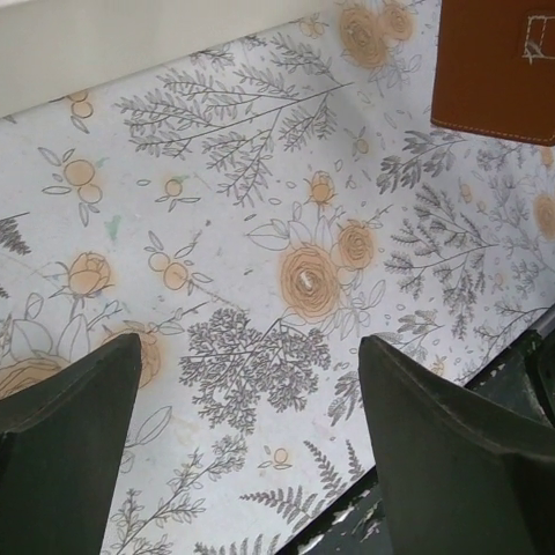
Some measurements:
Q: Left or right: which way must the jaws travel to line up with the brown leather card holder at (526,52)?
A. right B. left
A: A.
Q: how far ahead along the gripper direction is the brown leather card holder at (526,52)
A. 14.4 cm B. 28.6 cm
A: A.
